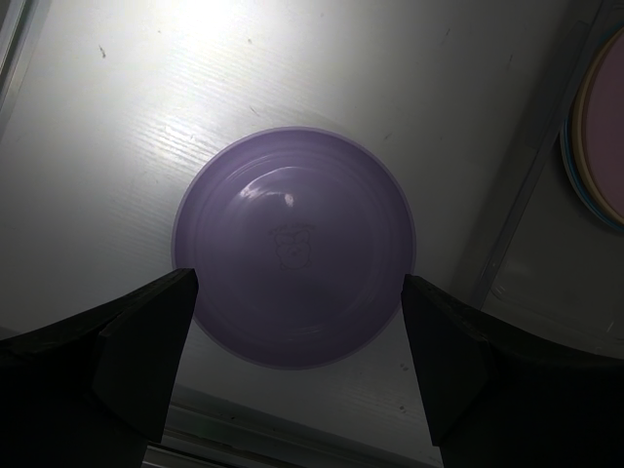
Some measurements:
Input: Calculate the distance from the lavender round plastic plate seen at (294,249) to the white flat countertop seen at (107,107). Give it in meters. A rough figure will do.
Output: around 0.19 metres
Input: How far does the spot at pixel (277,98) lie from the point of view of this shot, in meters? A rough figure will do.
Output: around 0.32 metres
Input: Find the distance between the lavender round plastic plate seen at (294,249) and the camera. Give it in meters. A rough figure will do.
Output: around 0.33 metres
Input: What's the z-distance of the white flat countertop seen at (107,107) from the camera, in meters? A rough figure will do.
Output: around 0.31 metres
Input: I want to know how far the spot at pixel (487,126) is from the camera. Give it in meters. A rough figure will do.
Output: around 0.34 metres
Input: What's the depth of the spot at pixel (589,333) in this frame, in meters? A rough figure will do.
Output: around 0.38 metres
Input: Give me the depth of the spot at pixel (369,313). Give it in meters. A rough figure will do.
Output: around 0.34 metres
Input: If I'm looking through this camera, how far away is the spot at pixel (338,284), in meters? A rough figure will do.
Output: around 0.34 metres
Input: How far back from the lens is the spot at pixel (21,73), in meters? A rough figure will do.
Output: around 0.30 metres
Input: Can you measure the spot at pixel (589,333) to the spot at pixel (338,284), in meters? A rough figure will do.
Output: around 0.26 metres
